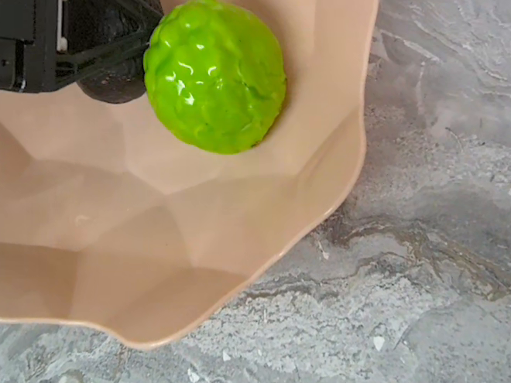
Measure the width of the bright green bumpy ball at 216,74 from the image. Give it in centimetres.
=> around 7.2cm
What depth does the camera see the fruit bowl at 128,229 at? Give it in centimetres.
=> around 28.9cm
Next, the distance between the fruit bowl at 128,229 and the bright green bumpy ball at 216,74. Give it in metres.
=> around 0.103m
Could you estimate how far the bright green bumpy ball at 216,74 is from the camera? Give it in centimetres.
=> around 24.3cm
